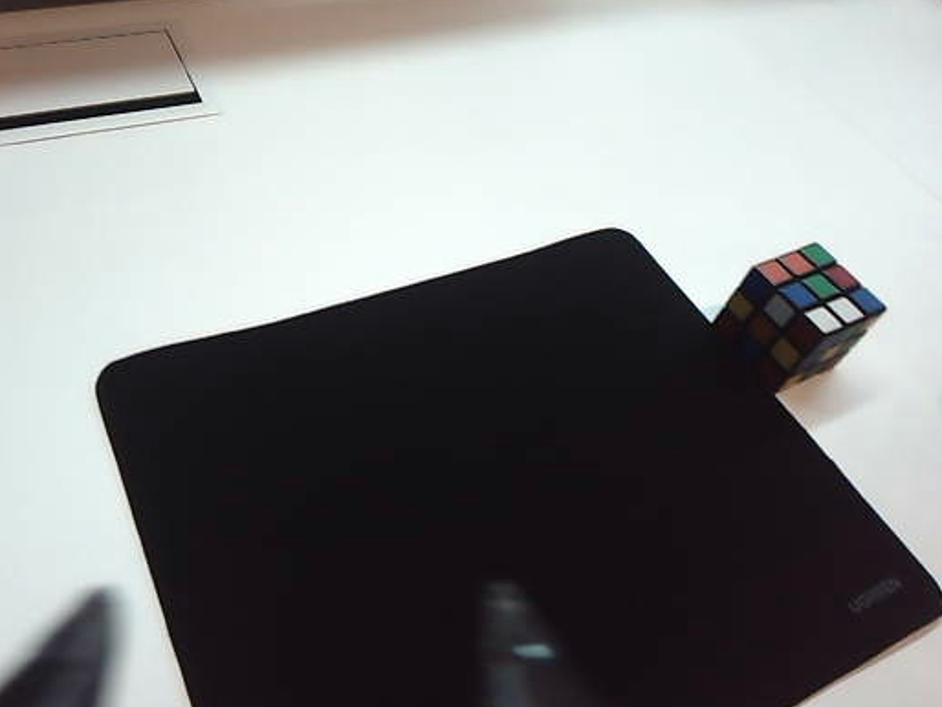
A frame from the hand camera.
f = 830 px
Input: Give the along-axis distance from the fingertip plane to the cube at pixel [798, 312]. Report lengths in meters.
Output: 0.34 m
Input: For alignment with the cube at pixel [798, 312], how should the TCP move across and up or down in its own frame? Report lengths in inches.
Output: 9 in right, then 6 in down
